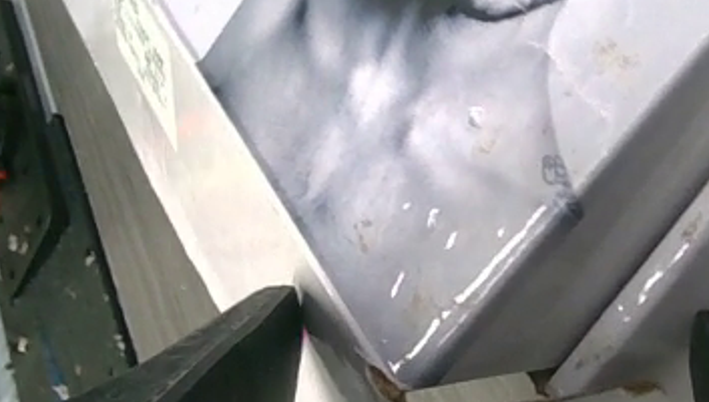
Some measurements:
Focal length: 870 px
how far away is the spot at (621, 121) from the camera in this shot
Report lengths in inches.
That's 4.3 in.
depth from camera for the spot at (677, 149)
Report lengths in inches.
Estimated at 4.4 in.
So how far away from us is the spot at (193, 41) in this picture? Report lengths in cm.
The depth is 18.2 cm.
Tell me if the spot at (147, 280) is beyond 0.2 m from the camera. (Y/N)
Y
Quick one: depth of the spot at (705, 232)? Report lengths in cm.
11.8 cm, roughly.
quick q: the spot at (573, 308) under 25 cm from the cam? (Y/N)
Y
